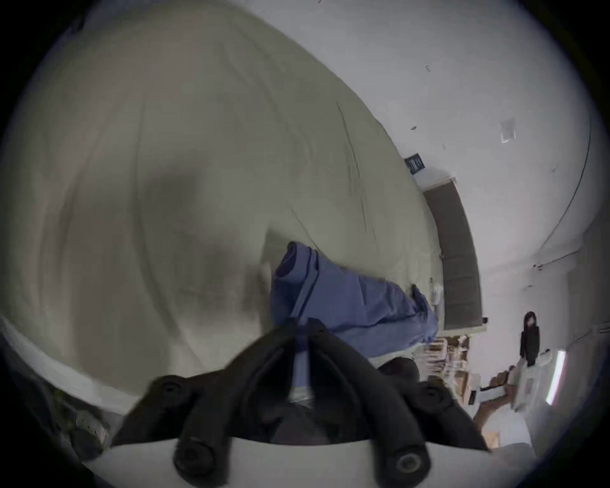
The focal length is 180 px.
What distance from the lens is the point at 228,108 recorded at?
5.68 inches

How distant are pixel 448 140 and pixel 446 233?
67.8 cm

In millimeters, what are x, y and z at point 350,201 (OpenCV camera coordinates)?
(71, -68, 270)

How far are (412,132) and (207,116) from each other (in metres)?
1.281

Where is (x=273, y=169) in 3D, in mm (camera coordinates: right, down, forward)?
(-32, -77, 173)

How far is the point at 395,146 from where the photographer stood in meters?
0.961

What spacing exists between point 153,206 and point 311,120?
0.851 feet

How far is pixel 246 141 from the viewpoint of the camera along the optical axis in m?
0.155

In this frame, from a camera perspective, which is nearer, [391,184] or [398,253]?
[398,253]

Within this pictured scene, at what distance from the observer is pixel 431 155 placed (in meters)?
1.030

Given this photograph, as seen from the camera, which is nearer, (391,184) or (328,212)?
(328,212)

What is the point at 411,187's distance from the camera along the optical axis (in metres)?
0.858

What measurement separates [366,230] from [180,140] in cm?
27.9

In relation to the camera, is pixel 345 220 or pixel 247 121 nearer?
pixel 247 121

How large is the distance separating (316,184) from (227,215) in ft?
0.416

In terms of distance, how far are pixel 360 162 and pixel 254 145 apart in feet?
0.839

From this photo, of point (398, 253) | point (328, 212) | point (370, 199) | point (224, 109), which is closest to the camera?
point (224, 109)

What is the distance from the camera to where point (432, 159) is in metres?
1.056

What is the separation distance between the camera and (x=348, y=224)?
0.825 ft

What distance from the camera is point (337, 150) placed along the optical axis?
282 mm

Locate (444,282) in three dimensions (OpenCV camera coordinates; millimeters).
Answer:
(920, 250, 944)

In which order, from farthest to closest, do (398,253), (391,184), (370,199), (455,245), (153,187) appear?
(455,245) → (391,184) → (398,253) → (370,199) → (153,187)

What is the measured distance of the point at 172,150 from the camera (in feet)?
0.338
